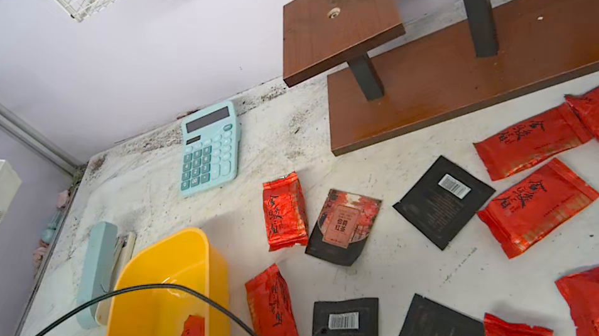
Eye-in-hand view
Operator: What's your best estimate of how long the red foil sachet at pixel <525, 212> is? Tell me briefly.
Robot: close to 10.1 centimetres
Operator: What's the range from the camera to the red foil sachet at pixel <525, 212>? Tell me briefly.
Robot: That's 42.8 centimetres.
